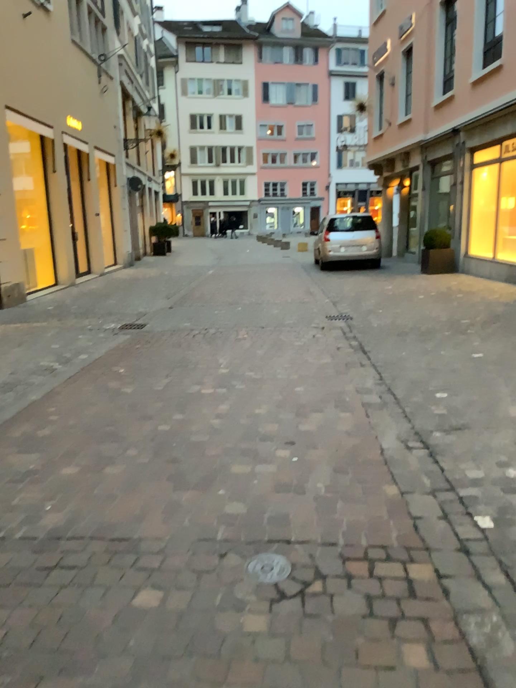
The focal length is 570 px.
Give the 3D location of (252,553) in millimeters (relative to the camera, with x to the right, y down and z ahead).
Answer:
(-17, 860, 2244)

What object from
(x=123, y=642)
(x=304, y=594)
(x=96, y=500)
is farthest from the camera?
(x=96, y=500)

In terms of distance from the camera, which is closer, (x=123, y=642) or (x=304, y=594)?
(x=123, y=642)

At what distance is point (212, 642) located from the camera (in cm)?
176

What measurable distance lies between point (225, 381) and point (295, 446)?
4.59 ft

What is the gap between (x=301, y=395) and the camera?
14.0 ft

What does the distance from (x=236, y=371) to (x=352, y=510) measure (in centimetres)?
245

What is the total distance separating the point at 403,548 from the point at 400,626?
0.47m

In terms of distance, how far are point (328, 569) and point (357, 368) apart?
2.90 meters

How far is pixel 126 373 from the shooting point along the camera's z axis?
16.2ft

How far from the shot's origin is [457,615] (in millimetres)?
1896

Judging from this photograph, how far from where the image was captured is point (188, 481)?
9.53ft

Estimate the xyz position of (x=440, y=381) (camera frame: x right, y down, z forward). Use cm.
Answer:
(144, 35, 443)

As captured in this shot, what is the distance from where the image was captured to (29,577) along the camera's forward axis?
2.14 metres

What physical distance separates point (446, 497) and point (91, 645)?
5.63 ft

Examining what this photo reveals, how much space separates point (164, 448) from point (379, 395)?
1.73 metres

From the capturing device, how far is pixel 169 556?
2.24 metres

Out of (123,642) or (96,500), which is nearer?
(123,642)

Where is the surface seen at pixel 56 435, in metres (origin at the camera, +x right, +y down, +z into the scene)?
(-1.28, 0.63, 3.63)

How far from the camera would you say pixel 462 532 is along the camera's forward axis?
2406 millimetres

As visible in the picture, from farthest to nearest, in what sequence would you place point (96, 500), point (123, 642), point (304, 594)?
point (96, 500), point (304, 594), point (123, 642)

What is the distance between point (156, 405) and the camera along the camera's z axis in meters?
4.11
